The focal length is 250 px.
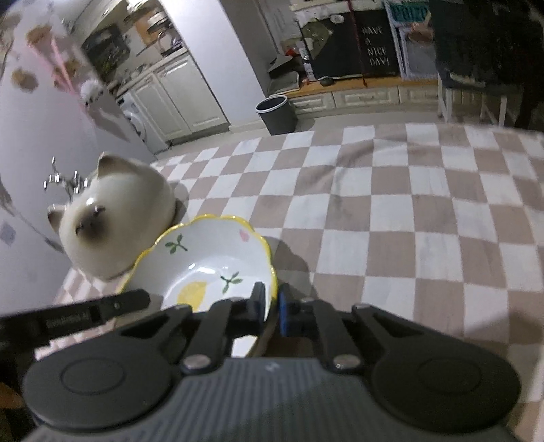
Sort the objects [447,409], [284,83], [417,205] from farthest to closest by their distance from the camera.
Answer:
[284,83] → [417,205] → [447,409]

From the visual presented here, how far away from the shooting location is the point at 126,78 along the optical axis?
2.016m

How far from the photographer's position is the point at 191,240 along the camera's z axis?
20.3cm

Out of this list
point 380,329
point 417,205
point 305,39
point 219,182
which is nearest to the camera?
point 380,329

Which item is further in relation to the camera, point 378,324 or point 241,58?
point 241,58

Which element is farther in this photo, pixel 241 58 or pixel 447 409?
pixel 241 58

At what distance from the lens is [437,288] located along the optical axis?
157 millimetres

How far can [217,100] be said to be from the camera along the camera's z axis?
72.19 inches

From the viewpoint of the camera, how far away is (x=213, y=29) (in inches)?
51.01

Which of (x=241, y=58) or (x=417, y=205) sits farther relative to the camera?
(x=241, y=58)

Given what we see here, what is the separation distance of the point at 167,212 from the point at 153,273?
10.8 cm

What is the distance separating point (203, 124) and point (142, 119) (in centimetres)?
73.0

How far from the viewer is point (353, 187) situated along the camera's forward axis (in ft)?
0.803

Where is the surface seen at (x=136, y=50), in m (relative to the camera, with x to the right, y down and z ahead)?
(-1.476, -1.922, 1.837)

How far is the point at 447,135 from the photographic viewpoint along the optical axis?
0.235 m

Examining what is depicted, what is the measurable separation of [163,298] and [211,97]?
206.3cm

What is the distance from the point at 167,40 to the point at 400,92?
2.007 m

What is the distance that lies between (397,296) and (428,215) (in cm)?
8.2

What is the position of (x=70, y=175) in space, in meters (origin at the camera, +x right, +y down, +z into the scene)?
(-0.730, -0.200, 0.661)

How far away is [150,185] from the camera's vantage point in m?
0.272

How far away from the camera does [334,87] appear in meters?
1.521

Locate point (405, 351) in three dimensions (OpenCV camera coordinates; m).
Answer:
(0.036, 0.033, 0.056)

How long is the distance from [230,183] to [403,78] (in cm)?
163.9
